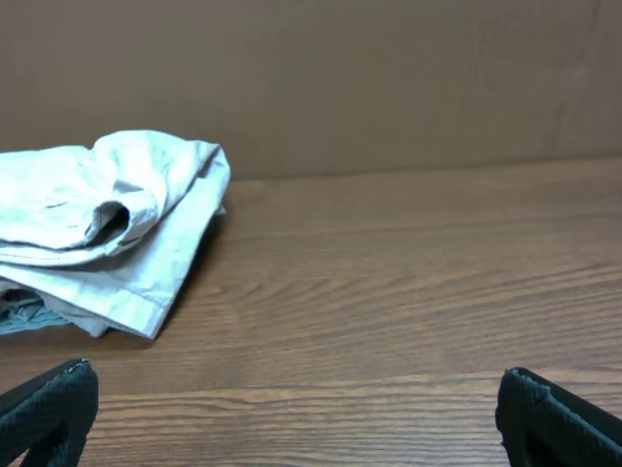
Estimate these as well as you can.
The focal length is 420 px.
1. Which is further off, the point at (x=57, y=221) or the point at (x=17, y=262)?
The point at (x=57, y=221).
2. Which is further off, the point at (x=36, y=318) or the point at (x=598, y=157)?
The point at (x=598, y=157).
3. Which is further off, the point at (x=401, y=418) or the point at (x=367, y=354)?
The point at (x=367, y=354).
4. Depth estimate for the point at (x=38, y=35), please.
50.8 centimetres.
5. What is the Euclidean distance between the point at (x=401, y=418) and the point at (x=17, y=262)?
29.3 centimetres.
